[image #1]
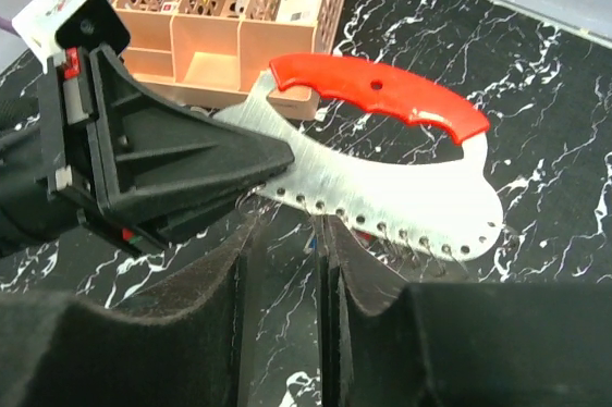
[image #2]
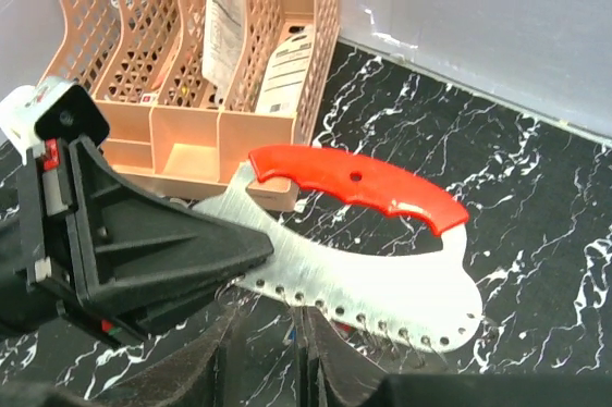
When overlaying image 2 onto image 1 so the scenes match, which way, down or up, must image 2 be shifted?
Up
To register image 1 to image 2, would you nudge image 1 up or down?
Down
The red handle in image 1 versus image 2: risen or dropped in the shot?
Risen
